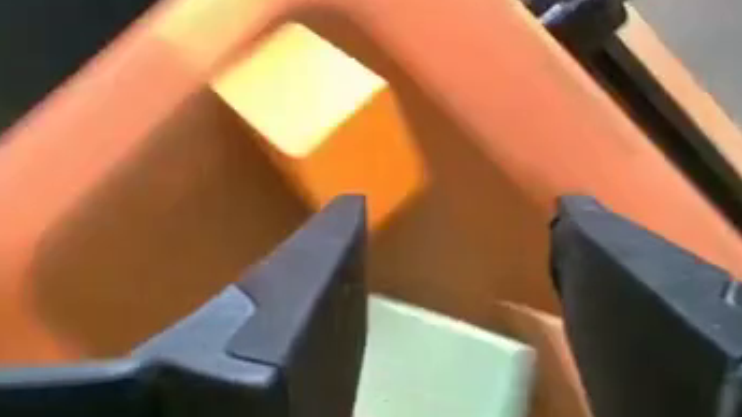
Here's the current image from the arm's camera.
Prompt: In the camera's picture, would you move the gripper up or down to point at the orange block seen at (291, 99)?
[A] up
[B] down
Response: A

Prompt: Forward gap along the approach axis between gripper tips and the orange block seen at (291, 99)?
[A] 24 mm
[B] 51 mm
[C] 224 mm
[D] 107 mm
Response: A

Prompt: The orange block seen at (291, 99) — left of the gripper or not?
[A] No
[B] Yes
Response: B

